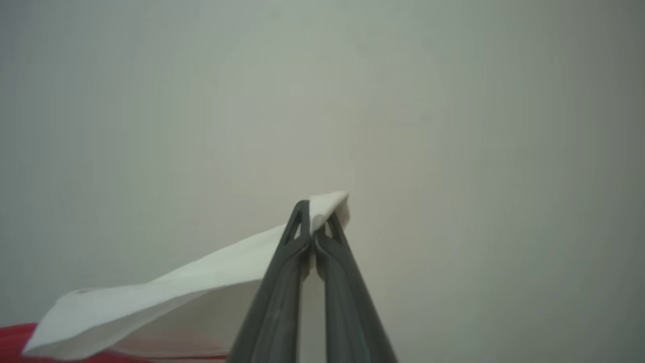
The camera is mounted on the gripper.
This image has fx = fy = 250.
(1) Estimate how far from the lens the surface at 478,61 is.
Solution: Estimated at 13.1 inches.
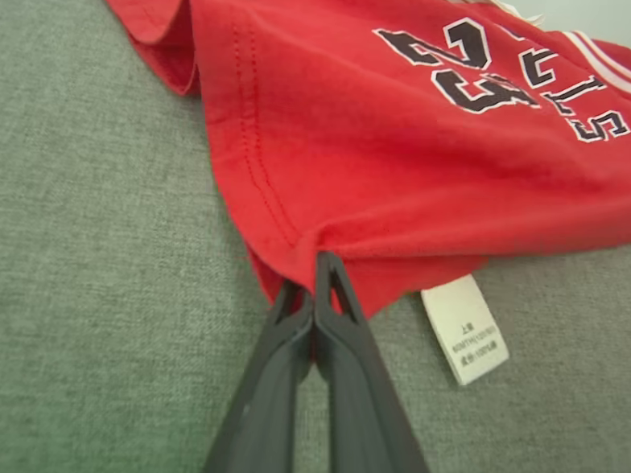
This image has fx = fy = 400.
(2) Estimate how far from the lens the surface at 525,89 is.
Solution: Estimated at 10.2 inches.
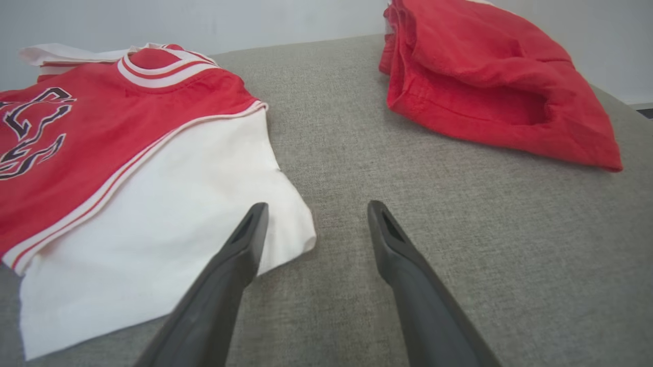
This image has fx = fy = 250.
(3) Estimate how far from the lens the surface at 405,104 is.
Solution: Estimated at 6.0 inches.
